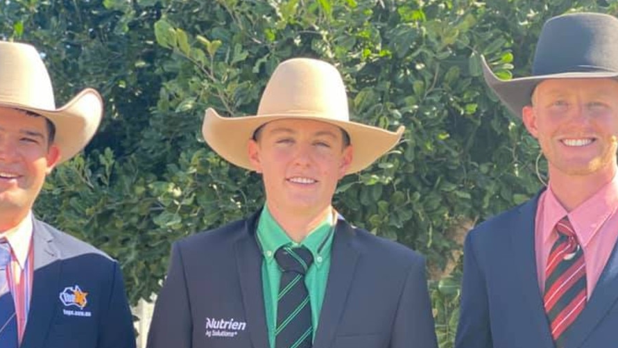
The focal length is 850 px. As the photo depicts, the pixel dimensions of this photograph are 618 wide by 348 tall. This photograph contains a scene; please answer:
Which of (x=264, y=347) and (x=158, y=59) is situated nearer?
(x=264, y=347)

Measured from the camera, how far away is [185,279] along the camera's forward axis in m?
2.95

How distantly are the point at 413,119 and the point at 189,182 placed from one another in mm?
1100

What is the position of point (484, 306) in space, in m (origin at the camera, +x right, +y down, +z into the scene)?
(0.63, 0.47, 3.03)

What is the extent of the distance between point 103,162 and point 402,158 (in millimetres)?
1511

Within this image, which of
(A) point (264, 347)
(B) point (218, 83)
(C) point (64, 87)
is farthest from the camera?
(C) point (64, 87)

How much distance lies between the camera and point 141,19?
4563mm

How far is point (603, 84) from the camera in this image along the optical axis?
290cm

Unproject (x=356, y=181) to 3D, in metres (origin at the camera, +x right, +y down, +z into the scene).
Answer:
(0.23, 0.04, 4.05)

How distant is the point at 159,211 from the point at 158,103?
57cm

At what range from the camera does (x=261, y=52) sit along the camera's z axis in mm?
4104

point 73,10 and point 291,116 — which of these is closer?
point 291,116

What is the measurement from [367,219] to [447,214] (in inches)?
18.3

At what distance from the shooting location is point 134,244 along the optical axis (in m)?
4.32

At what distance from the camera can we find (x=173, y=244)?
120 inches

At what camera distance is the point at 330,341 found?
279cm

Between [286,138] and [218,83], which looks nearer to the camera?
[286,138]

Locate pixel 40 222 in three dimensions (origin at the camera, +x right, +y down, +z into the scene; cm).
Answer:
(-100, 18, 312)

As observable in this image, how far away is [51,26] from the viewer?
4.67 m

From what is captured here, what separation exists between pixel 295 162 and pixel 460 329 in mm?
854

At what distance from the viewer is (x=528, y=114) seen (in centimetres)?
311

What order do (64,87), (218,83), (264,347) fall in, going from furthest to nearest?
(64,87) → (218,83) → (264,347)

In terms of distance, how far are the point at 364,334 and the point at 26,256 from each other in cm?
120
